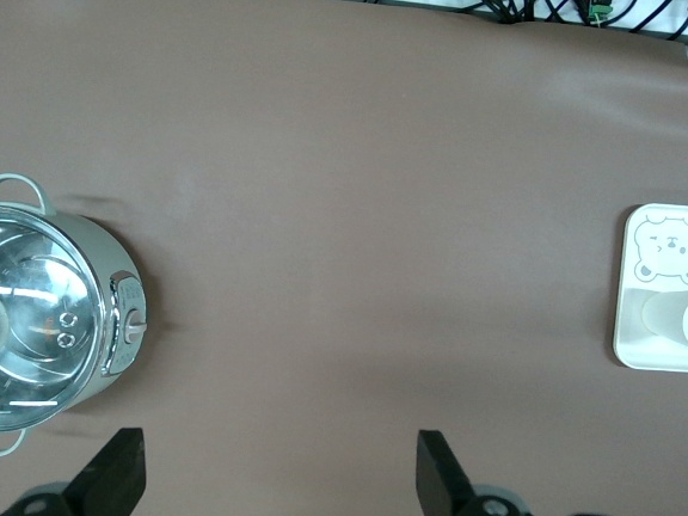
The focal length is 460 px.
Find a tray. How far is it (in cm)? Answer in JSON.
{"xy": [645, 345], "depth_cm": 62.1}
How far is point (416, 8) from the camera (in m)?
0.606
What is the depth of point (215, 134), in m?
0.612
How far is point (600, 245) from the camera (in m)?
0.620
